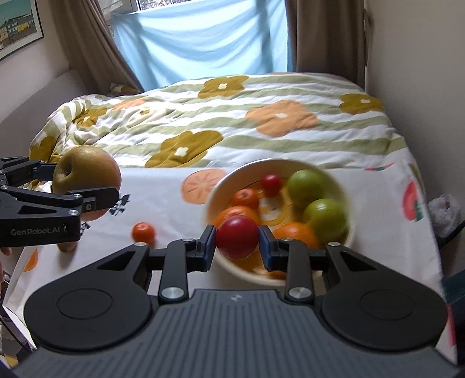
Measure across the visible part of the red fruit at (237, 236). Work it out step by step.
Actual span ≈ 2.9 cm
Edge pixels: (224, 254), (251, 219)
Apparent span = √((251 - 224)² + (254 - 219)²) = 44 px
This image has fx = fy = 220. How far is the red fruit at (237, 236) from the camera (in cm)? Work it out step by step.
Distance = focal length · actual span / apparent span = 220 · 2.9 / 44 = 14.5 cm
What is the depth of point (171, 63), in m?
1.45
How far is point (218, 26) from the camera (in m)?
1.24
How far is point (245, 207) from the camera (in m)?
0.27
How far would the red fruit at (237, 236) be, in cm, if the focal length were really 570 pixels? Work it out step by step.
Distance = focal length · actual span / apparent span = 570 · 2.9 / 44 = 37.6 cm
